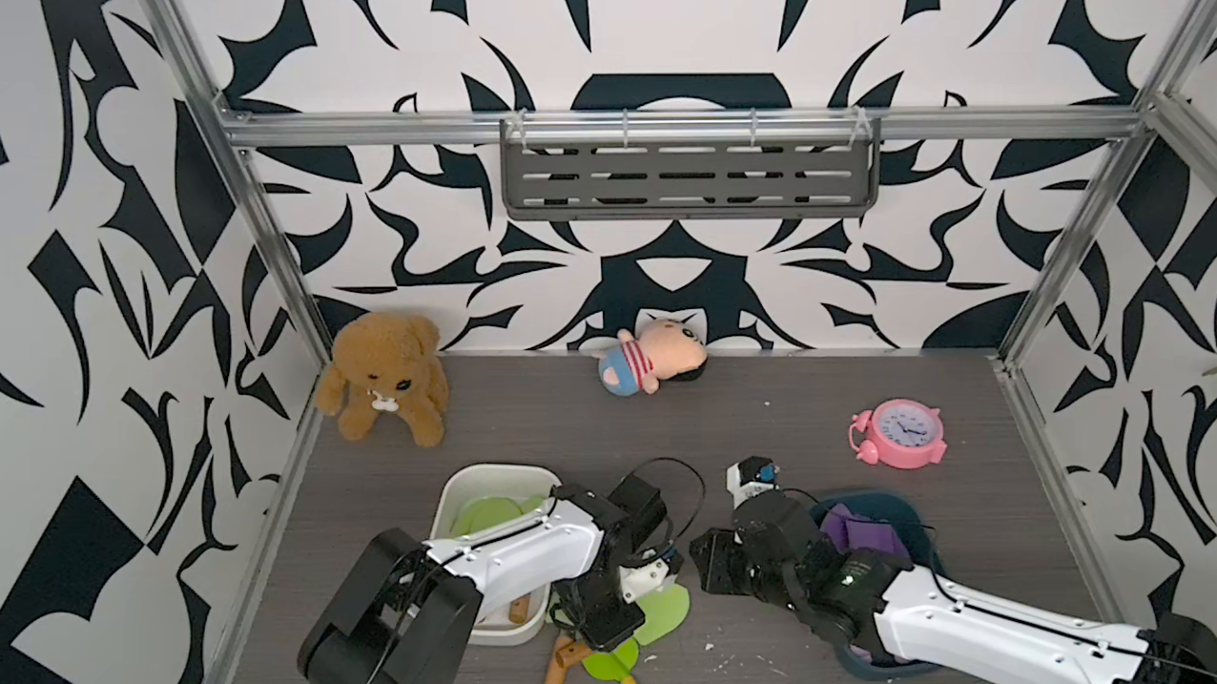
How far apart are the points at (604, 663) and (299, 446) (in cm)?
63.9
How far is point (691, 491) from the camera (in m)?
0.78
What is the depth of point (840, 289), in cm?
118.2
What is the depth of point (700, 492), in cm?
77.2
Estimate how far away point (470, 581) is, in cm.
51.3
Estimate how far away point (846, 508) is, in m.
0.98
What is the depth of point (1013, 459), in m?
1.11
